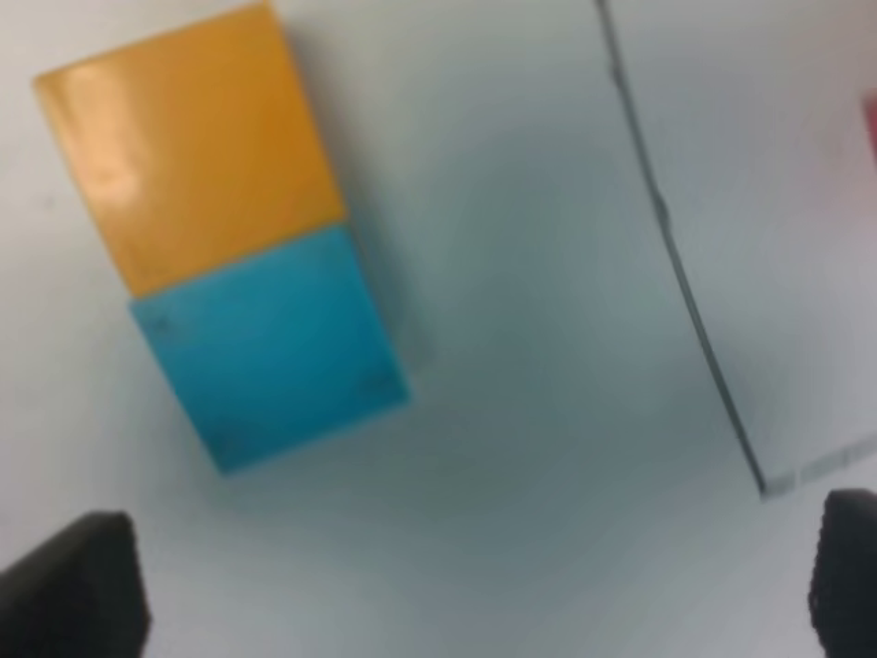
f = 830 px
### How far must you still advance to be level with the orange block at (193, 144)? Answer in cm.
Roughly 5.0 cm.

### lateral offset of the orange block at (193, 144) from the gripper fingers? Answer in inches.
1.7 in left to line up with the orange block at (193, 144).

